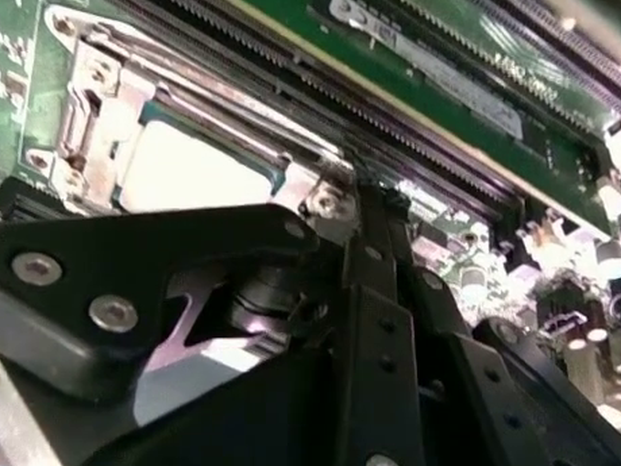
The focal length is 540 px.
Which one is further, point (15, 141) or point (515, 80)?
point (15, 141)

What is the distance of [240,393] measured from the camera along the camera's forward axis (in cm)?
7.3

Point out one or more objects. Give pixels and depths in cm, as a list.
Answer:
- cpu [189,169]: 15.5 cm

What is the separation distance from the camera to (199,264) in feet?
0.30

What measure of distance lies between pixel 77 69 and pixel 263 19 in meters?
0.07

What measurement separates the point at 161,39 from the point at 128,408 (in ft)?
0.30

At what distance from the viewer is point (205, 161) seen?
151 mm

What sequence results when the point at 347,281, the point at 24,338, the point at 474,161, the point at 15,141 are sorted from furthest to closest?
the point at 15,141
the point at 474,161
the point at 347,281
the point at 24,338

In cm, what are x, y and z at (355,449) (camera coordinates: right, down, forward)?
(0.5, 2.6, 6.3)

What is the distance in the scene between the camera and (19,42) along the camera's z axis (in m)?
0.14

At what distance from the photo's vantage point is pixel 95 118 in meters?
0.15

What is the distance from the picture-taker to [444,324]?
0.349ft

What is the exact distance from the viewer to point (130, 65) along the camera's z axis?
0.14 meters

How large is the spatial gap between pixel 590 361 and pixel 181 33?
164mm

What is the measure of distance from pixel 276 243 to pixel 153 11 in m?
0.06

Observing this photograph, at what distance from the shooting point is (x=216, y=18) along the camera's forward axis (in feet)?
0.40

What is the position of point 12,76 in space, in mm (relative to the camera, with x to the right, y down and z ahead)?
(-84, -44, 153)

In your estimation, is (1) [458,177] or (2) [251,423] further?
(1) [458,177]
